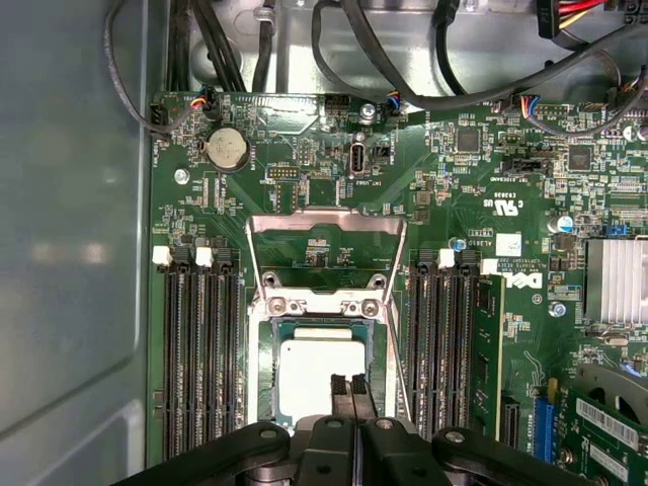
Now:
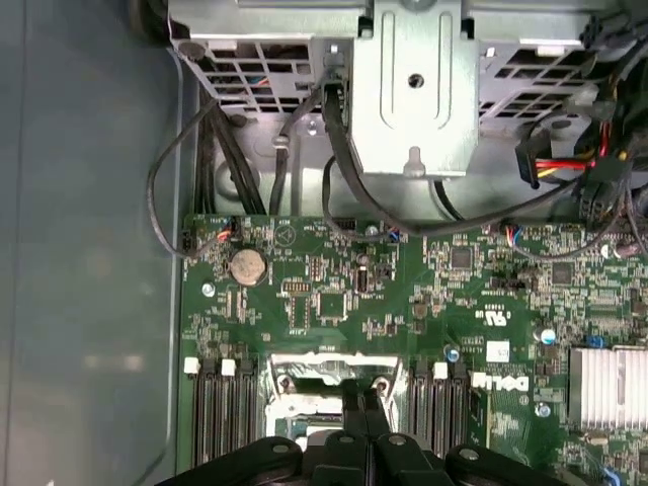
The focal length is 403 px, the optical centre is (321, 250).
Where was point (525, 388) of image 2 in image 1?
[539, 285]
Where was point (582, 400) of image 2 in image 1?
[602, 297]
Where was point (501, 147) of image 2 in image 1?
[513, 22]
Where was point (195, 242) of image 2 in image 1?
[167, 120]
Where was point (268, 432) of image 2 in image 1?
[251, 337]
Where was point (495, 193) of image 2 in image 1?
[505, 74]
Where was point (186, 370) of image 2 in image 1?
[156, 261]
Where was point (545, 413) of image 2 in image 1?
[559, 313]
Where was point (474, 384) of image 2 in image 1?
[483, 274]
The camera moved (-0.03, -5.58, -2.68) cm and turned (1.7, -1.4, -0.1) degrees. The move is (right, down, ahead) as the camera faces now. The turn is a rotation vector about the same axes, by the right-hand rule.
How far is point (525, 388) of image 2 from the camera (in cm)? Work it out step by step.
Match in image 1: (539, 285)
Lens distortion: small
With the camera's turn undone = (539, 285) rotated by (-1.7, 1.4, 0.1) degrees = (553, 298)
Shift in y = 298 - 388 = -90 px
Pixels from centre = 298 - 250 = 48 px
Depth = (focal length * move down - pixels from centre * move ahead) / shift = (403 * (-5.58) - 48 * (-2.68)) / (-90) = (-2248.74 - (-128.64)) / (-90) = -2120.1 / (-90) = 23.6 cm
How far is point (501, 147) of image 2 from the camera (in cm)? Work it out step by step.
Match in image 1: (513, 22)
Lens distortion: small
With the camera's turn undone = (513, 22) rotated by (-1.7, 1.4, 0.1) degrees = (522, 35)
Shift in y = 35 - 147 = -112 px
Pixels from centre = 35 - 250 = -215 px
Depth = (focal length * move down - pixels from centre * move ahead) / shift = (403 * (-5.58) - (-215) * (-2.68)) / (-112) = (-2248.74 - 576.2) / (-112) = -2824.94 / (-112) = 25.2 cm
